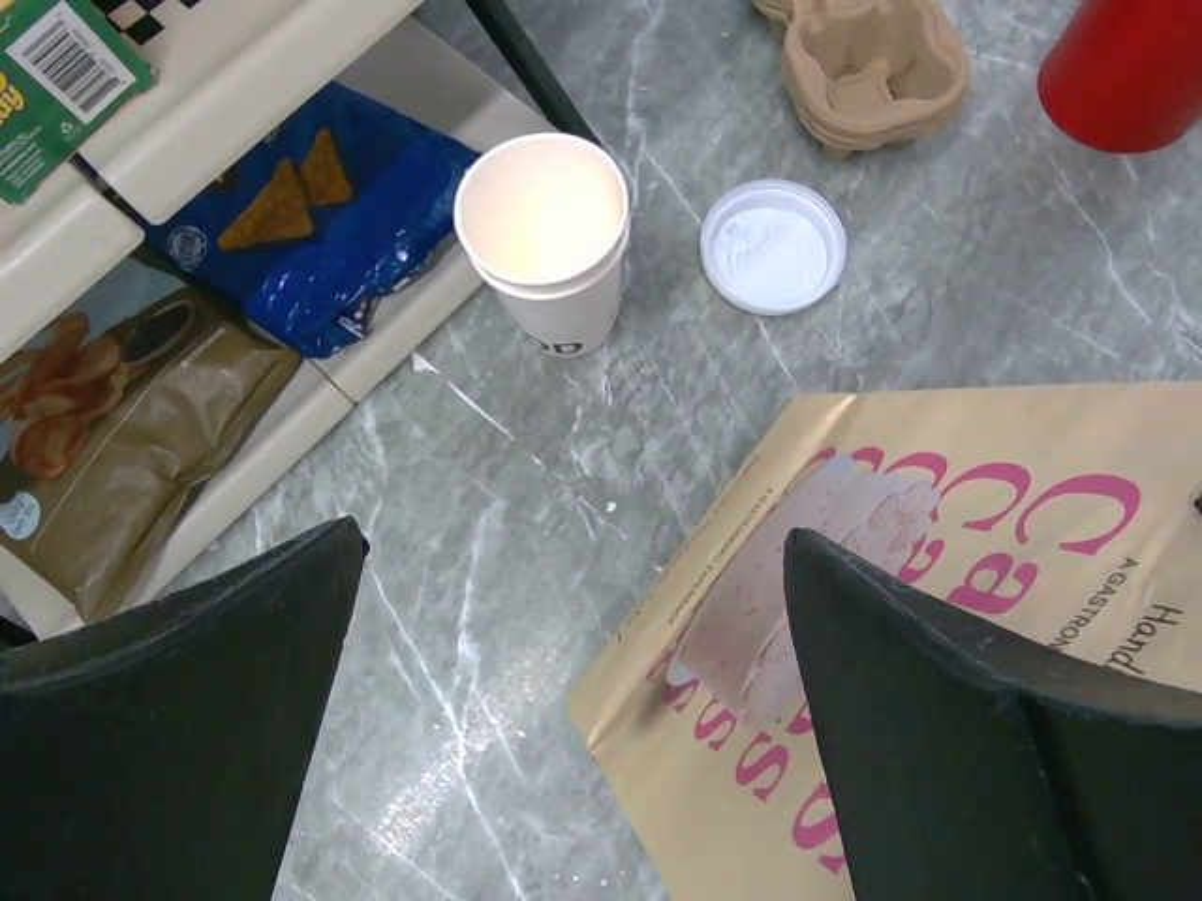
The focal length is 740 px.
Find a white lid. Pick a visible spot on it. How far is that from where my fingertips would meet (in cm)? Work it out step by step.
Where the fingertips would meet: pixel (569, 542), depth ≈ 14.9 cm
White lid: pixel (774, 239), depth ≈ 48.4 cm
Ahead = object depth - fingertip depth = 48.4 - 14.9 = 33.5 cm
Right of the fingertips ≈ 12.2 cm
Down from the fingertips ≈ -16.0 cm
Distance = √(ahead² + right² + down²) = √(33.5² + 12.2² + (-16.0)²) = 39.1 cm
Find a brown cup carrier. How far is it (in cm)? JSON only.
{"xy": [874, 66], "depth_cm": 49.9}
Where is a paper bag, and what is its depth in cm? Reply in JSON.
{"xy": [1054, 496], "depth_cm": 20.6}
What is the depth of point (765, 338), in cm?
47.7
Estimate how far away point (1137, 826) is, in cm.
5.6
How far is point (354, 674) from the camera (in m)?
0.439
